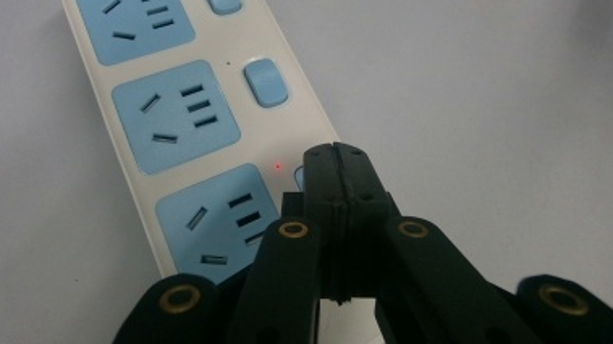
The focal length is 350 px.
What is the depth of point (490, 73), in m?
0.184
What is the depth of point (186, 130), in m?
0.118
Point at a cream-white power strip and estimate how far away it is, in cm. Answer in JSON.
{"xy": [130, 130], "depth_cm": 11.5}
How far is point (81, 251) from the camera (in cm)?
12.7
